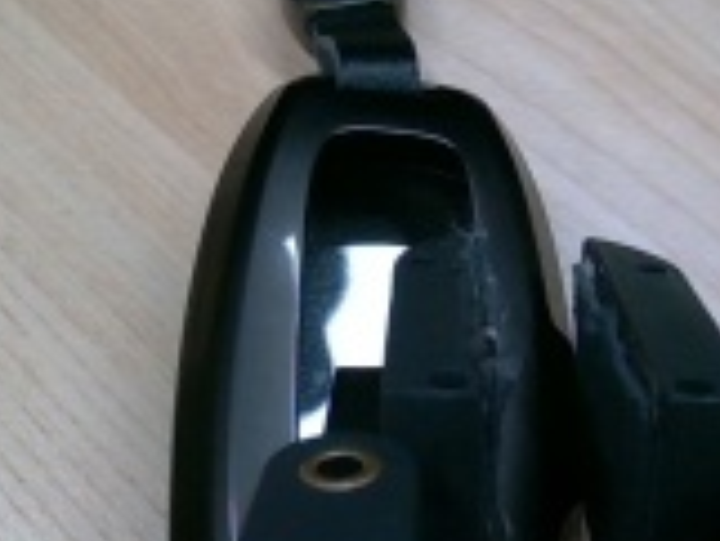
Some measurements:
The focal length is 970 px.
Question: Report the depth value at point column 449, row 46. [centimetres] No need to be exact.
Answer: 15cm

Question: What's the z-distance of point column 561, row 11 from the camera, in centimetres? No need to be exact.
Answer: 16cm

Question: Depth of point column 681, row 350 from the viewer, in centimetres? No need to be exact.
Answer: 8cm

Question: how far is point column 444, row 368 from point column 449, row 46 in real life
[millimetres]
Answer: 89mm

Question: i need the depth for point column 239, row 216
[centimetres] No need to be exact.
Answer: 10cm

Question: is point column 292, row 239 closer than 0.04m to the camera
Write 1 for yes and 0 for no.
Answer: 0

